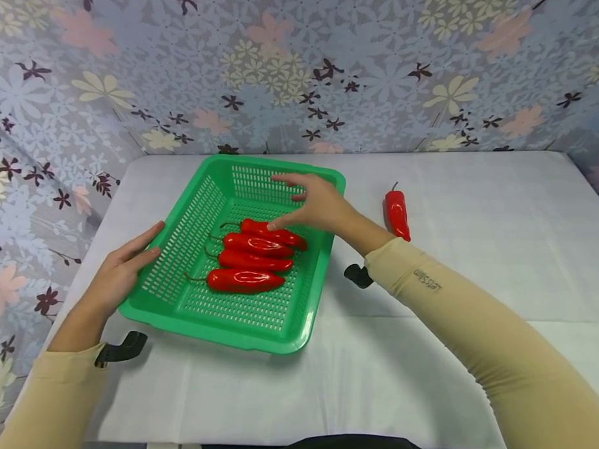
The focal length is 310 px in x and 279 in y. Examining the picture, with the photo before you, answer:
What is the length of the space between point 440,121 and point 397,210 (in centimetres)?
22.3

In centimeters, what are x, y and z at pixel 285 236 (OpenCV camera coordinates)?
(-2.5, 2.5, 56.1)

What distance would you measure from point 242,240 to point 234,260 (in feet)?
0.147

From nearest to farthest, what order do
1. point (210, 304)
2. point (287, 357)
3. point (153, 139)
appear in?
point (287, 357) < point (210, 304) < point (153, 139)

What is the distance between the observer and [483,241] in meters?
0.584

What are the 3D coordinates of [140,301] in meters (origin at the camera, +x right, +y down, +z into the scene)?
(-0.222, 0.119, 0.438)

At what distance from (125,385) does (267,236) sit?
12.75 inches

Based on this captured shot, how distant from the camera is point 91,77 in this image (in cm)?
53.5

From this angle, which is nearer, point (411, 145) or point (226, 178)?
point (226, 178)

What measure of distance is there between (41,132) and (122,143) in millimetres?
161

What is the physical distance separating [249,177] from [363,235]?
303 mm

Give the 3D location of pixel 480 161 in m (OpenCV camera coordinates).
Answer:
(0.411, -0.160, 0.719)

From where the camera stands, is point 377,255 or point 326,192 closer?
point 377,255

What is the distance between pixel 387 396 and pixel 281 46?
58.2cm

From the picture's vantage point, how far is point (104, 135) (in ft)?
2.171

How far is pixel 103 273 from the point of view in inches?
16.30

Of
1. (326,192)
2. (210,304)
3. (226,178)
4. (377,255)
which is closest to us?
(377,255)

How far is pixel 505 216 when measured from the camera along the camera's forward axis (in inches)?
24.54

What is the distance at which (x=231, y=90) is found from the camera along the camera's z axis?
0.554 m

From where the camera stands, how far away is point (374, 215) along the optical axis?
63.3cm

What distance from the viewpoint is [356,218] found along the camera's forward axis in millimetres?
397

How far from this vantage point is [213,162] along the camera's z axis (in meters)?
0.579

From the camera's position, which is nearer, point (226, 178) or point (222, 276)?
point (222, 276)
